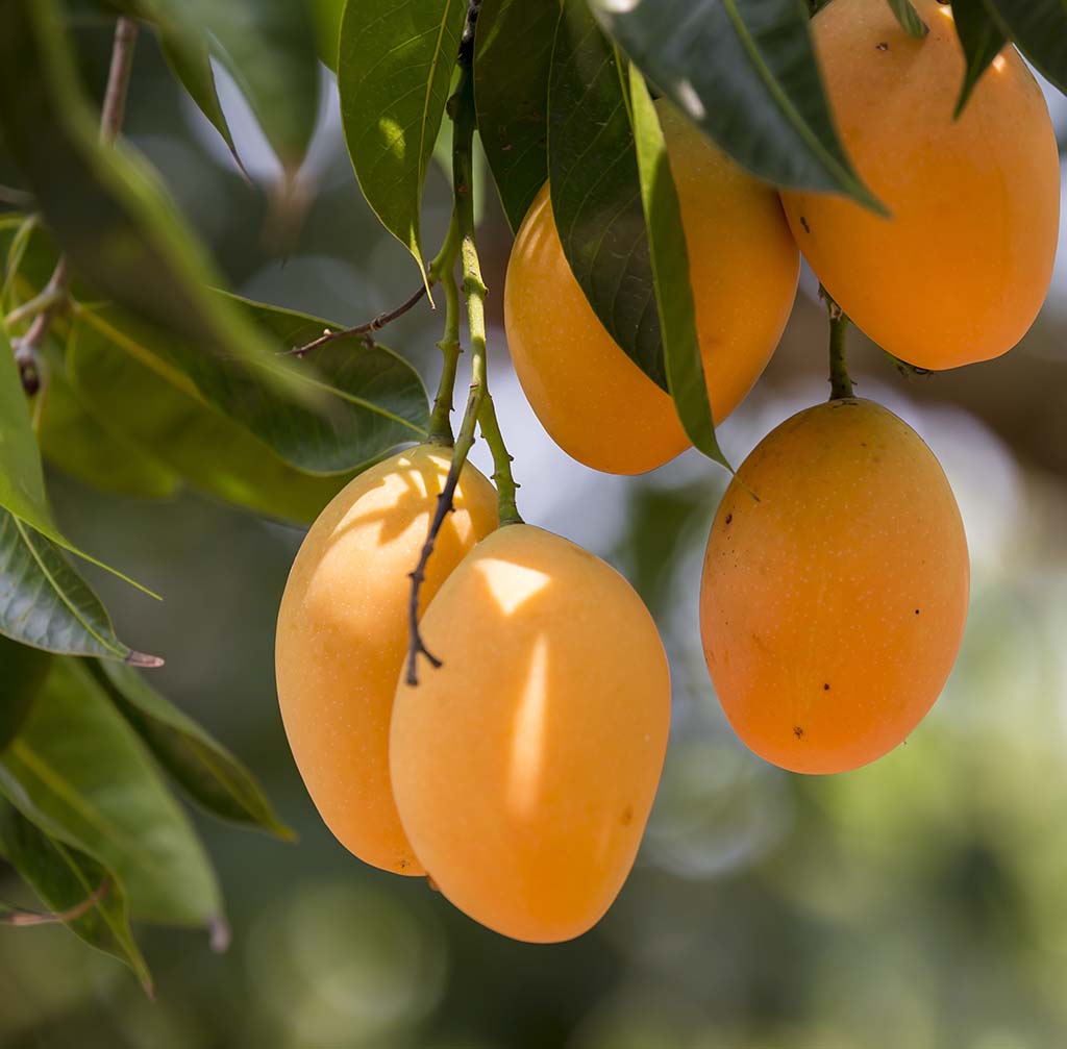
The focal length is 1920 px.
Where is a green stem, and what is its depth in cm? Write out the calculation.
Position in the image: (447, 340)
Opposite edges: (443, 446), (453, 214)
Size in pixels = √((453 − 443)² + (446 − 214)²) = 232 px
Physical size ≈ 4.6 cm
Distance from the camera = focal length × physical size / size in pixels = 1920 × 4.6 / 232 = 38.1 cm
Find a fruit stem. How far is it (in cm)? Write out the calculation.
Position in the image: (479, 350)
Opposite edges: (437, 665), (474, 3)
Size in pixels = √((474 − 437)² + (665 − 3)²) = 663 px
Physical size ≈ 12.9 cm
Distance from the camera = focal length × physical size / size in pixels = 1920 × 12.9 / 663 = 37.4 cm
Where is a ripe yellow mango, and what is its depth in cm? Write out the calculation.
Position in the image: (365, 638)
Opposite edges: (333, 832), (403, 451)
Size in pixels = √((403 − 333)² + (832 − 451)²) = 387 px
Physical size ≈ 7.0 cm
Distance from the camera = focal length × physical size / size in pixels = 1920 × 7.0 / 387 = 34.7 cm
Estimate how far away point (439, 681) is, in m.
0.319
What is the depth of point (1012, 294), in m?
0.348
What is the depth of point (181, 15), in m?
0.283
